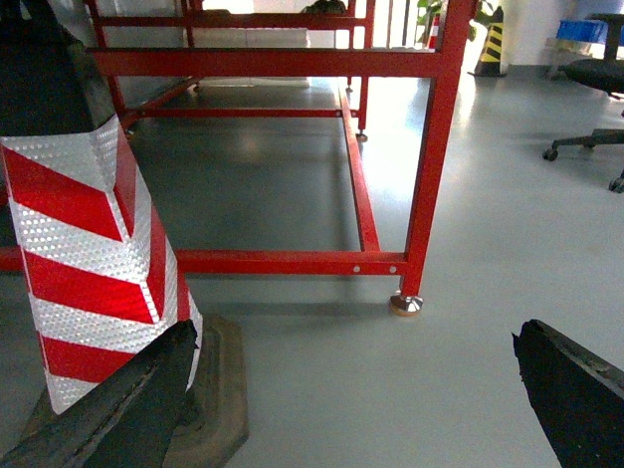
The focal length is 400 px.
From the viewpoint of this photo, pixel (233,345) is 82 centimetres away.
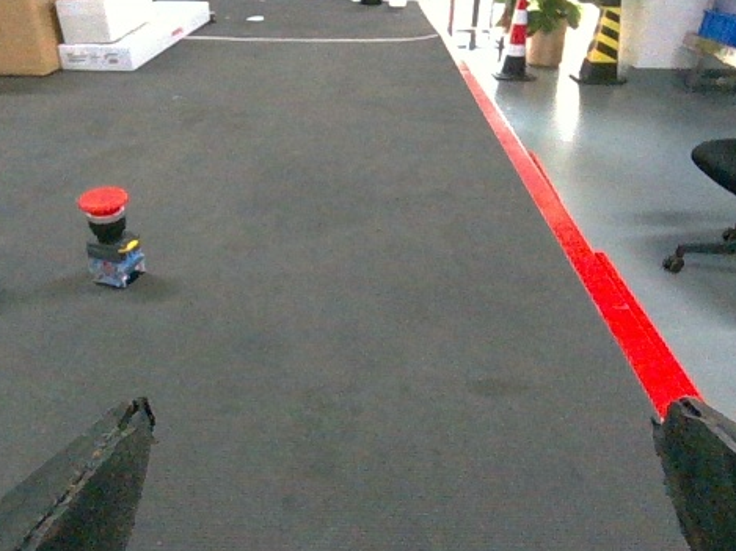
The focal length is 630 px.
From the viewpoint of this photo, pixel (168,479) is 36 centimetres away.
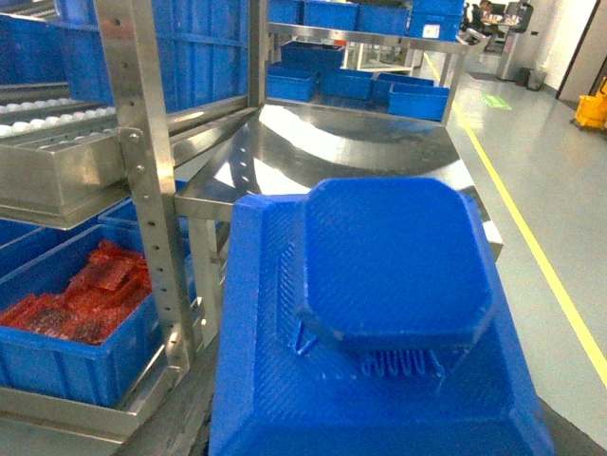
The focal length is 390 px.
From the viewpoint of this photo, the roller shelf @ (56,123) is 73 centimetres away.
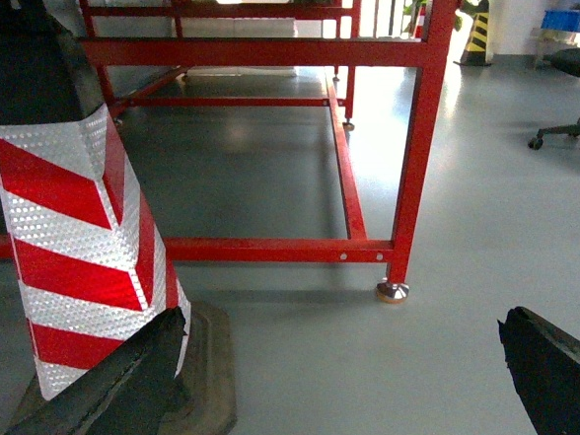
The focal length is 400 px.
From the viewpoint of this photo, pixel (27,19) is 43 centimetres away.
